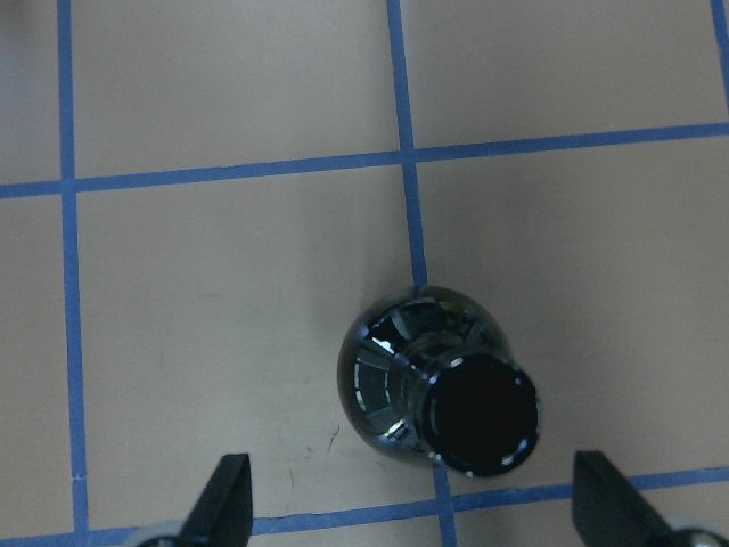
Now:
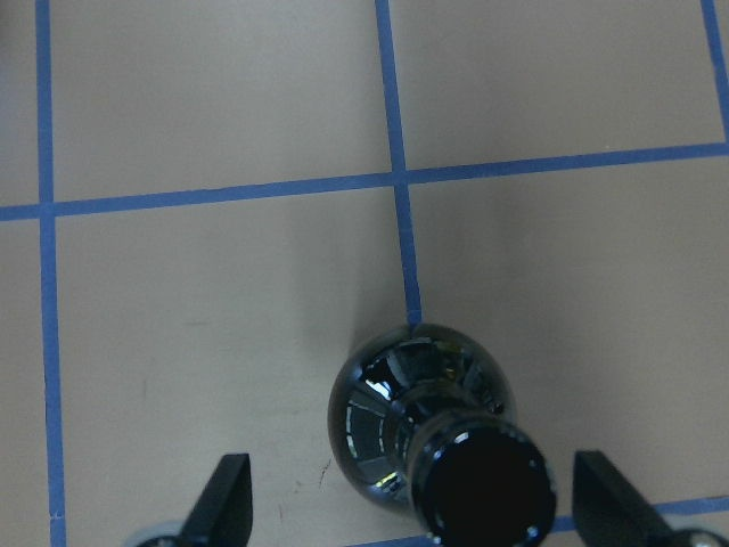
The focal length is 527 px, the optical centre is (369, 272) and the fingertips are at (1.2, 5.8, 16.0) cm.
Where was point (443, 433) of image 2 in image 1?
[438, 362]
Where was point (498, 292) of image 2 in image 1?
[503, 267]
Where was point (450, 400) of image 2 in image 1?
[451, 347]
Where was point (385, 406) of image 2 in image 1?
[390, 359]
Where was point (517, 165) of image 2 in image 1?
[523, 144]
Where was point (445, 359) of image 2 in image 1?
[449, 318]
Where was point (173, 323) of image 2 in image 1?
[189, 295]
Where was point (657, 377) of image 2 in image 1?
[658, 351]
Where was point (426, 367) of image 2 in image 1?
[429, 322]
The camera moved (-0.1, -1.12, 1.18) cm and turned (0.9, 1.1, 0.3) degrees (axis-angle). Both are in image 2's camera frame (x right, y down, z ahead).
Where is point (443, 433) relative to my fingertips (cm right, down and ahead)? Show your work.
Same point in image 1: (438, 362)
Lens distortion: small
Corrected for the turn = (438, 362) rotated by (-0.9, -1.1, -0.3) degrees = (428, 370)
Shift in y = 370 - 433 = -63 px
Pixels from centre = 370 - 272 = 98 px
Depth = (focal length × move down - pixels from centre × move ahead) / shift = (527 × (-1.12) - 98 × 1.18) / (-63) = (-590.24 - 115.64) / (-63) = -705.88 / (-63) = 11.2 cm
Right of the camera = (x - centre x) × depth / focal length = (443 - 369) × 11.2 / 527 = 1.6 cm
Down from the camera = (y - centre y) × depth / focal length = (433 - 272) × 11.2 / 527 = 3.4 cm
From the fingertips = (right, down, depth) - fingertips = (1.6, 3.4, 11.2) - (1.2, 5.8, 16.0) = (0.4, -2.4, -4.8) cm
Between the fingers? no
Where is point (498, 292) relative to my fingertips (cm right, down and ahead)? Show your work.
Same point in image 1: (503, 267)
Lens distortion: small
Corrected for the turn = (503, 267) rotated by (-0.9, -1.1, -0.3) degrees = (492, 275)
Shift in y = 275 - 292 = -17 px
Pixels from centre = 275 - 272 = 3 px
Depth = (focal length × move down - pixels from centre × move ahead) / shift = (527 × (-1.12) - 3 × 1.18) / (-17) = (-590.24 - 3.54) / (-17) = -593.78 / (-17) = 34.9 cm
Right of the camera = (x - centre x) × depth / focal length = (498 - 369) × 34.9 / 527 = 8.5 cm
Down from the camera = (y - centre y) × depth / focal length = (292 - 272) × 34.9 / 527 = 1.3 cm
From the fingertips = (right, down, depth) - fingertips = (8.5, 1.3, 34.9) - (1.2, 5.8, 16.0) = (7.3, -4.5, 18.9) cm
Between the fingers? no
